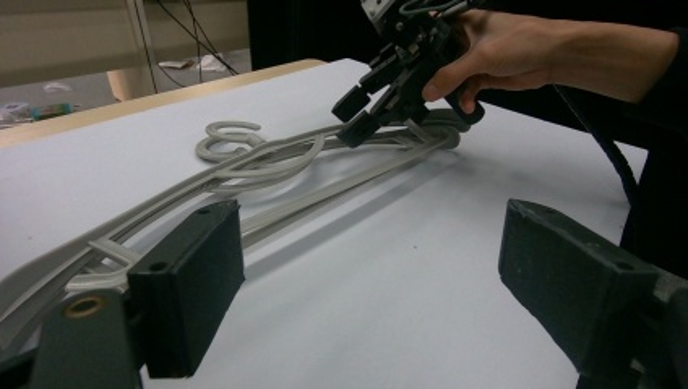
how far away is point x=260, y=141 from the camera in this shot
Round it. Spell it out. thirty-six centimetres
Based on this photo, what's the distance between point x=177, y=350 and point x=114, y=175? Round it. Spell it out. thirty-two centimetres
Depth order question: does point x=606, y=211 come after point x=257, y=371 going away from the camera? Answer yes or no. yes
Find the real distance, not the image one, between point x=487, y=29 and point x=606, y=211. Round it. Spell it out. twenty-two centimetres
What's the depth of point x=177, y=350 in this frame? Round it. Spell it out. seven centimetres
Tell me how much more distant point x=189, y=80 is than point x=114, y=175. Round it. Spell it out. one hundred seventy centimetres
